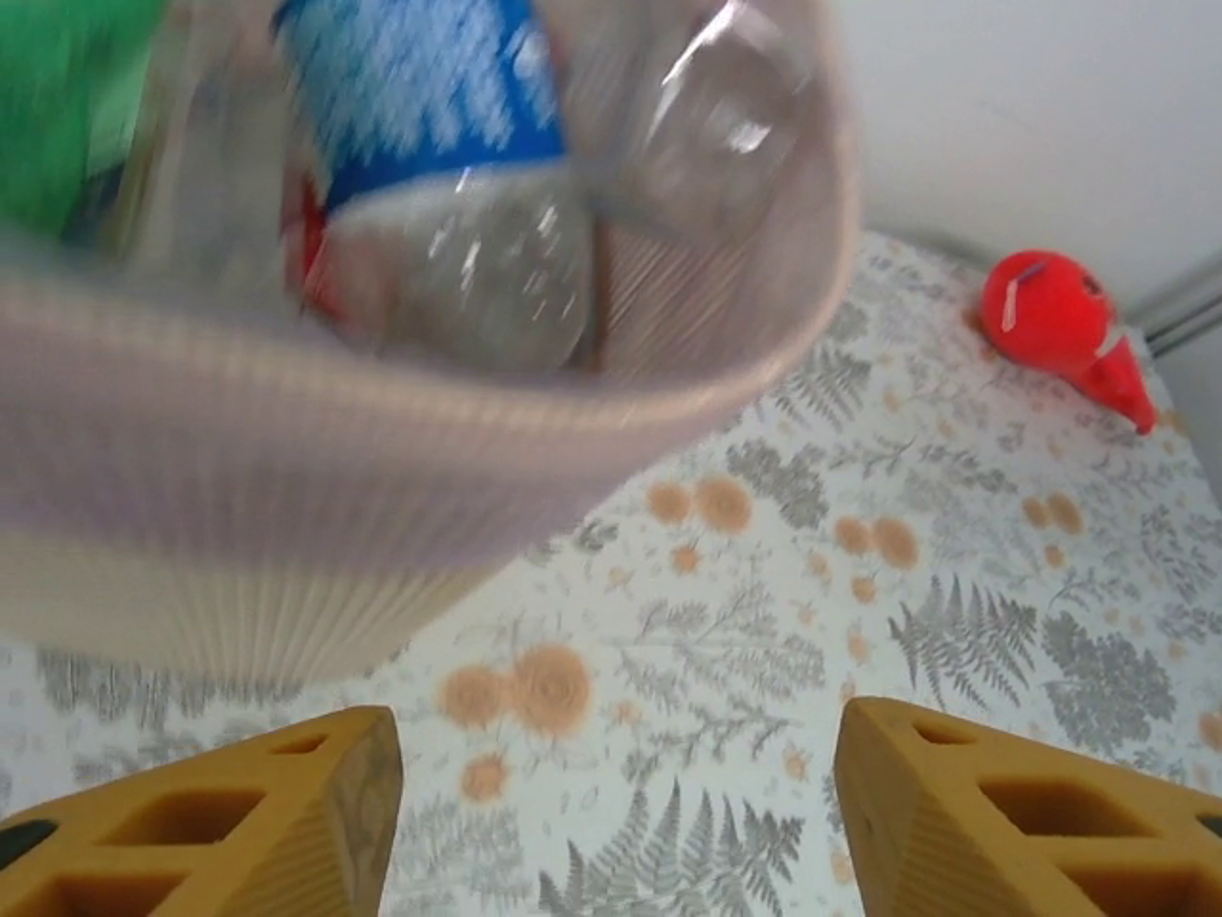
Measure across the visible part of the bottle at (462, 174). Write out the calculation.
Actual size ≈ 5.4 cm
Edge pixels: (323, 208), (566, 150)
Apparent size = sqrt((566 - 323)^2 + (208 - 150)^2) = 250 px
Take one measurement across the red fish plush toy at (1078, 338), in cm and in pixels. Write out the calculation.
Actual size ≈ 7.7 cm
Edge pixels: (1059, 373), (1105, 292)
Apparent size = sqrt((1105 - 1059)^2 + (373 - 292)^2) = 93 px
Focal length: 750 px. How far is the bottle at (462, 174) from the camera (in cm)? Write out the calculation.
Depth = focal length * actual size / apparent size = 750 * 5.4 / 250 = 16.2 cm
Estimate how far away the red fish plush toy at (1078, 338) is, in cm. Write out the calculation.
Depth = focal length * actual size / apparent size = 750 * 7.7 / 93 = 62.1 cm
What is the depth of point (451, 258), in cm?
15.5
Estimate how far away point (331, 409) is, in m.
0.095
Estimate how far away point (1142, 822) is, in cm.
6.2
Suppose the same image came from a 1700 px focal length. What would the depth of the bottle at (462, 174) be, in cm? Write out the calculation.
Depth = focal length * actual size / apparent size = 1700 * 5.4 / 250 = 36.7 cm
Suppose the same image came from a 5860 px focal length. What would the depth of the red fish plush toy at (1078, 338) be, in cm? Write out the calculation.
Depth = focal length * actual size / apparent size = 5860 * 7.7 / 93 = 485.2 cm
